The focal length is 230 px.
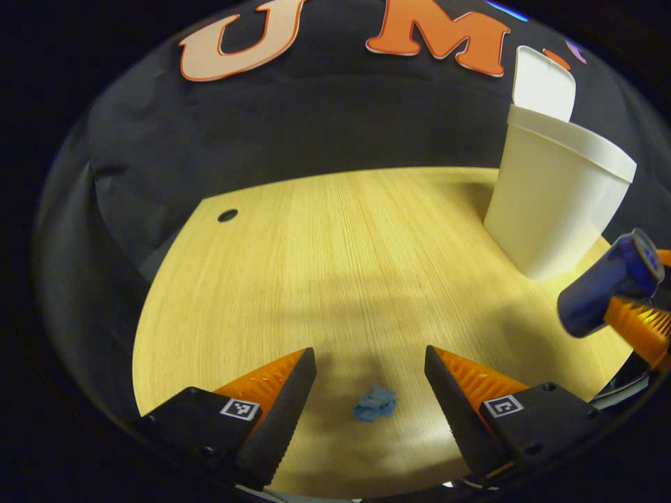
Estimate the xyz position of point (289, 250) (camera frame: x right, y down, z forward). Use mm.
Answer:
(-81, -2, 388)

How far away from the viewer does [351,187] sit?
1.663ft

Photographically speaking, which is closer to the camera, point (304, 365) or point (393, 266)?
point (304, 365)

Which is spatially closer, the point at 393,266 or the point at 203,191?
the point at 393,266

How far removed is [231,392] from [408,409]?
0.187m

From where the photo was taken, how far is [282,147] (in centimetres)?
46.0

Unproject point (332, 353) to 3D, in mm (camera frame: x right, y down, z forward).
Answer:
(-7, 135, 238)

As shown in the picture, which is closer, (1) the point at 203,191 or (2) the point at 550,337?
(2) the point at 550,337

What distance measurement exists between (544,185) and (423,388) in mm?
338

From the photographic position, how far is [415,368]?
0.204 metres

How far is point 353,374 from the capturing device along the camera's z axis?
0.213 meters

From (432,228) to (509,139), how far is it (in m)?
0.237

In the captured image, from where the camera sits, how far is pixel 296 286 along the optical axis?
0.326 meters

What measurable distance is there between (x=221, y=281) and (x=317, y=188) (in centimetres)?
32.6

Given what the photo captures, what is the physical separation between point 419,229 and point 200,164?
54.1cm

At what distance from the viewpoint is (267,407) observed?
75 millimetres

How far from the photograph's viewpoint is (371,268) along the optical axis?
0.334 m

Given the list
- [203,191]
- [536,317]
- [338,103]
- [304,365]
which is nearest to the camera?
[304,365]

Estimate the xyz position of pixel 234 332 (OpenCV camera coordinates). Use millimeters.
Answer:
(-144, 125, 270)

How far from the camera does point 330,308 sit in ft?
0.951

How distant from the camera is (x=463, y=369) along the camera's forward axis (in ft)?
0.315

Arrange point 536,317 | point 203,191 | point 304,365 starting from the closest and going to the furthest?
point 304,365 → point 536,317 → point 203,191

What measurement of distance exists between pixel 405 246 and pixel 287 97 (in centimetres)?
41.9
